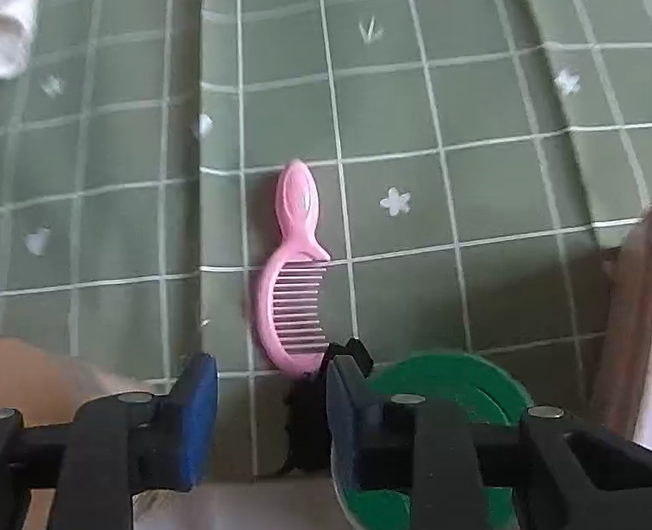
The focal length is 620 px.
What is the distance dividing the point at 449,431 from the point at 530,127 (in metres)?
0.238

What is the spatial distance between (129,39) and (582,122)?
10.01 inches

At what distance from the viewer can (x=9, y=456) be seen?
78mm

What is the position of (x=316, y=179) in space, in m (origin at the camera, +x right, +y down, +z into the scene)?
(-0.004, -0.040, 0.300)

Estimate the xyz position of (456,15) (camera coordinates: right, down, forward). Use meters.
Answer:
(0.072, -0.132, 0.316)

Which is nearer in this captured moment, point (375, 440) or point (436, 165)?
point (375, 440)

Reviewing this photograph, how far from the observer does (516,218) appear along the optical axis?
11.03 inches

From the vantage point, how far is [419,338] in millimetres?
272

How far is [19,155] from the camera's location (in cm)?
32.6

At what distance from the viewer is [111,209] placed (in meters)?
0.307

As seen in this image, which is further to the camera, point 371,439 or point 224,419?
point 224,419

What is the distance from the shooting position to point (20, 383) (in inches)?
7.33

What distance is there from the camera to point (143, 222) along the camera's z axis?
11.90 inches

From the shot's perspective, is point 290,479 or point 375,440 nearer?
point 375,440

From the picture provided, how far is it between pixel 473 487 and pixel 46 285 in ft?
0.917

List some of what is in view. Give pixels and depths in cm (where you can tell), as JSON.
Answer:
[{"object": "green round lid", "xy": [462, 394]}, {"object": "pink comb", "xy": [297, 281], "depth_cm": 28.4}, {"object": "box", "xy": [638, 308], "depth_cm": 21.8}, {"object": "bed", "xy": [429, 57], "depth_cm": 31.1}]

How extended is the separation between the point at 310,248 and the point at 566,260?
0.116 meters

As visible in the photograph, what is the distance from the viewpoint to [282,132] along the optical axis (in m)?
0.309
